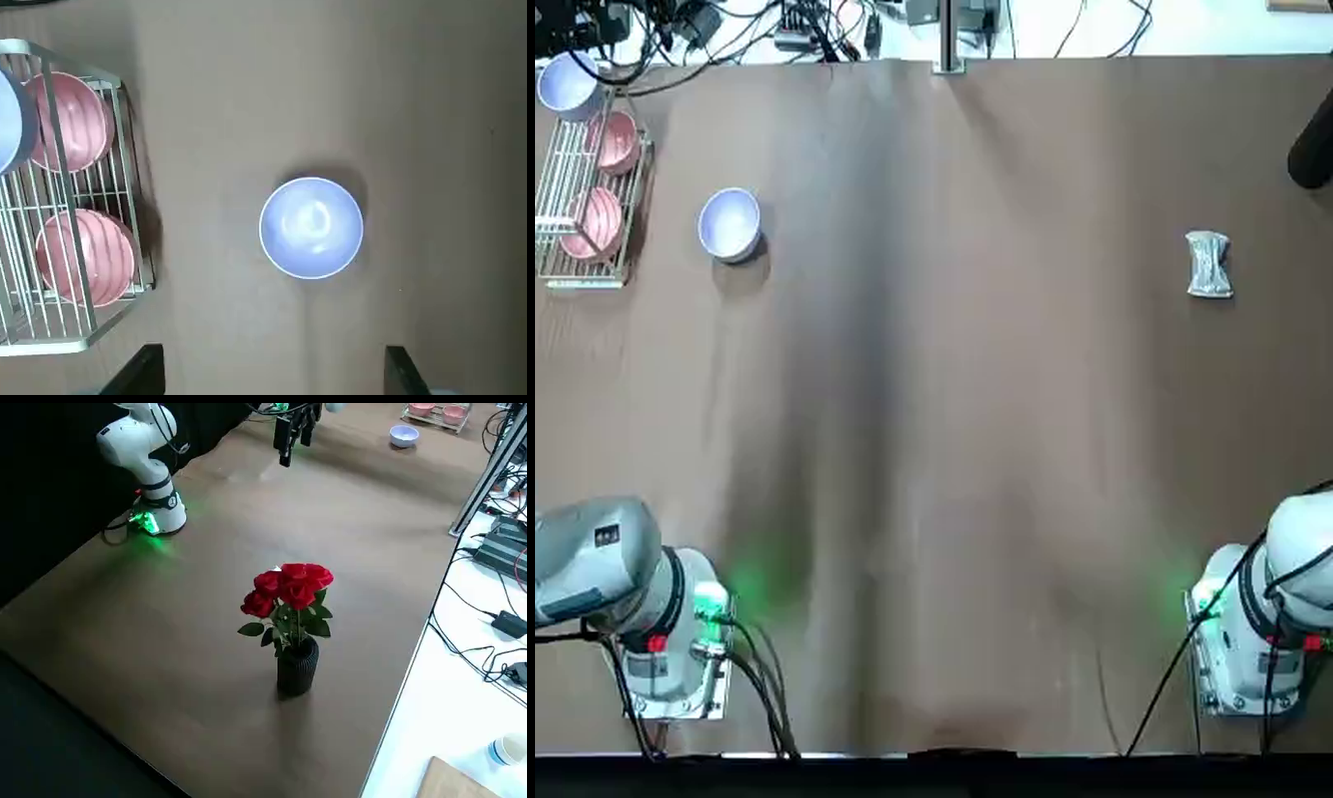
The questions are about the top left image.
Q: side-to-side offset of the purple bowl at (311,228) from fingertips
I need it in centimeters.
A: I'd say 2.3 cm to the right.
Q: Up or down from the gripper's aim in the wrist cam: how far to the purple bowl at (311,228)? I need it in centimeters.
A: Jog 0.6 cm up.
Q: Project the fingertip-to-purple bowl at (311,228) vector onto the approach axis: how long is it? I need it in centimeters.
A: About 37.7 cm, forward only.
